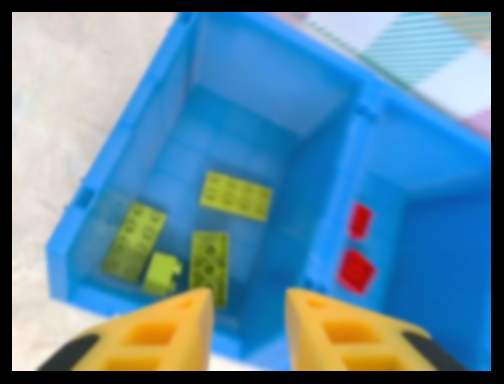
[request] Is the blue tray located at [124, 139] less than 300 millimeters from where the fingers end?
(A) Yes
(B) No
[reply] A
